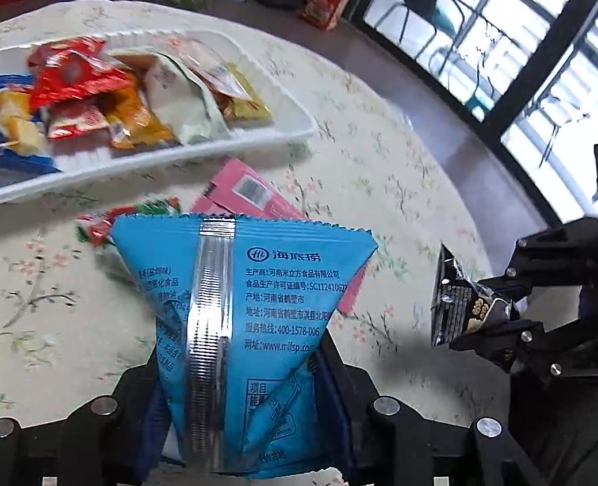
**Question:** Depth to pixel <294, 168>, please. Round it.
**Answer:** 0.30 m

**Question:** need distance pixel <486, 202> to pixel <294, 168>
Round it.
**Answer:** 1.61 m

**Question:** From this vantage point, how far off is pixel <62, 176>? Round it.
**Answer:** 0.16 m

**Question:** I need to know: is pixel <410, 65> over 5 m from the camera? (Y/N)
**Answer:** N

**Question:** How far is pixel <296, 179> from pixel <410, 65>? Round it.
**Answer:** 2.46 m

